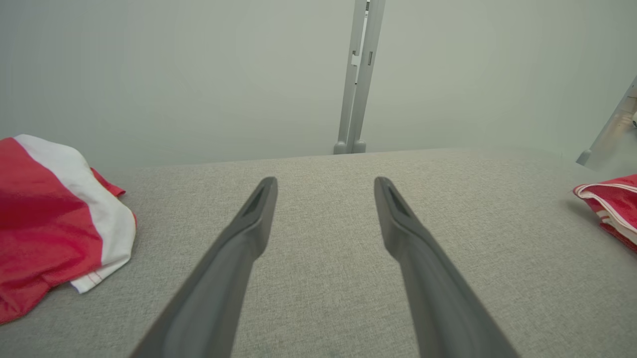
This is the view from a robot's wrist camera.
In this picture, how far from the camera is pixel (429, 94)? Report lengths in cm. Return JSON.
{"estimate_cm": 75.5}
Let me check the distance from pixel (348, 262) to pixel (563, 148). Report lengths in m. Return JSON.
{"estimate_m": 1.365}
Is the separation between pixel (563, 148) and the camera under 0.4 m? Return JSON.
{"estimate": false}
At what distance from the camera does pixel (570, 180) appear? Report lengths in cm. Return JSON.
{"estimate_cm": 40.4}
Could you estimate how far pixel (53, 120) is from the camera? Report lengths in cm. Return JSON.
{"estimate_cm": 52.2}
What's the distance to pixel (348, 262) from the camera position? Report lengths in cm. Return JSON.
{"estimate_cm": 22.5}
